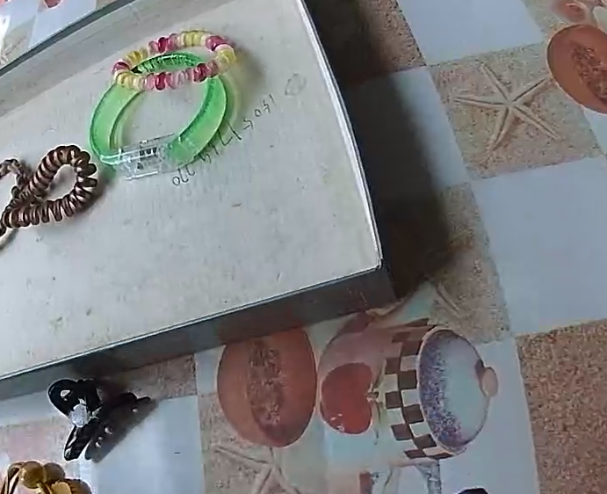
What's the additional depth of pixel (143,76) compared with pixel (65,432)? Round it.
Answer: 0.05 meters
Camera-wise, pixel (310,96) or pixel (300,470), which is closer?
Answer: pixel (300,470)
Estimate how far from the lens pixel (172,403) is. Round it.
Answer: 0.22 meters
